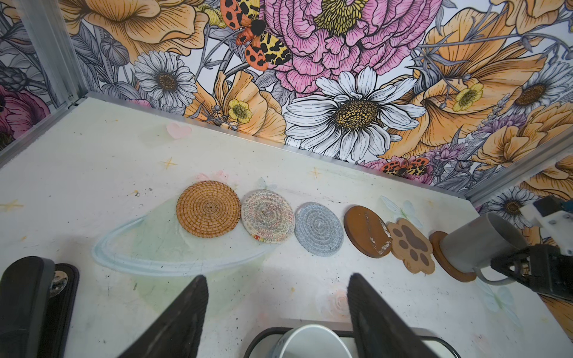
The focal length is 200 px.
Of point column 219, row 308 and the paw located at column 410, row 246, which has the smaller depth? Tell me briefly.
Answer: Looks like point column 219, row 308.
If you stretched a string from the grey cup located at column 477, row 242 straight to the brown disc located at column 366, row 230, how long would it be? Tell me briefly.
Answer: Looks like 215 millimeters.
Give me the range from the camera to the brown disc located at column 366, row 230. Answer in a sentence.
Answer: The camera is 430 millimeters from the brown disc located at column 366, row 230.
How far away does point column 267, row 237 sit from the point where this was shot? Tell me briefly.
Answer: Roughly 352 millimeters from the viewpoint.
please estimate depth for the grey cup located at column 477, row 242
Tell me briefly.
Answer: 403 millimeters from the camera.
